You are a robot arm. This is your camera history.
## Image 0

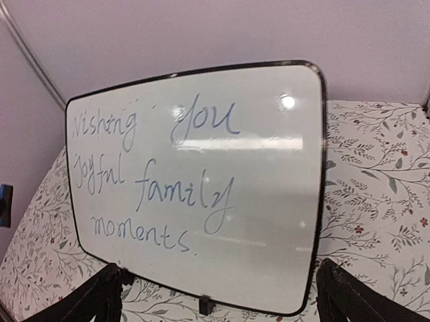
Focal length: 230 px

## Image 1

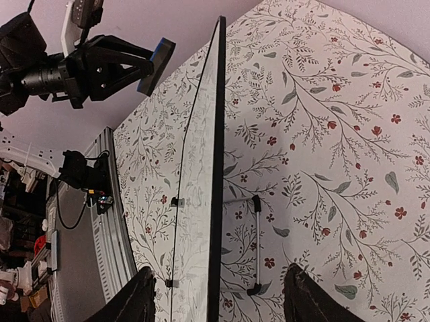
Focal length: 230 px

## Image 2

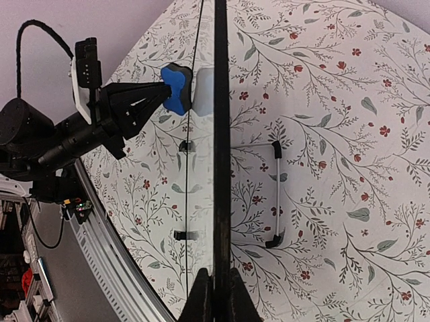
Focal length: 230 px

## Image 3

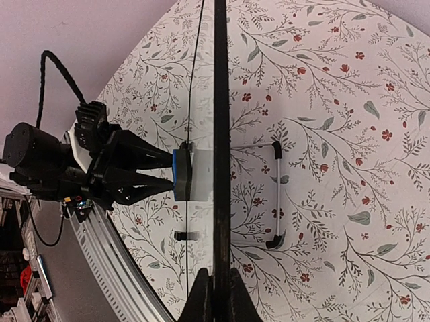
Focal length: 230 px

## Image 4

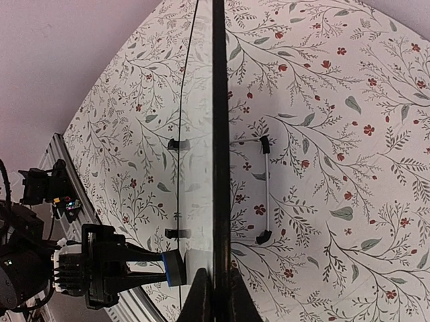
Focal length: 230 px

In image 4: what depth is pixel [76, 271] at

Approximately 14.3 cm.

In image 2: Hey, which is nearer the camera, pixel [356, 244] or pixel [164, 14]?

Should be pixel [356, 244].

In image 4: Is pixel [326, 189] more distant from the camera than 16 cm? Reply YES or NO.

YES

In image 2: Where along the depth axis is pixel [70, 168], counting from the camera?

56.9 cm or so.

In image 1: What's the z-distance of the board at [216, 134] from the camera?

Estimated at 13.8 cm.

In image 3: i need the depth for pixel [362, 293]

It's roughly 23.7 cm from the lens.

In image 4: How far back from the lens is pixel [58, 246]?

Roughly 23.1 cm from the viewpoint.

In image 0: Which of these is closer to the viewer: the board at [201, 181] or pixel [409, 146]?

The board at [201, 181] is the nearer one.

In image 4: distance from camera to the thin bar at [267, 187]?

Estimated at 32.8 cm.

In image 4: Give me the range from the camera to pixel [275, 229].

Approximately 31.1 cm.

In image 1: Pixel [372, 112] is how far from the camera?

About 29.6 cm.

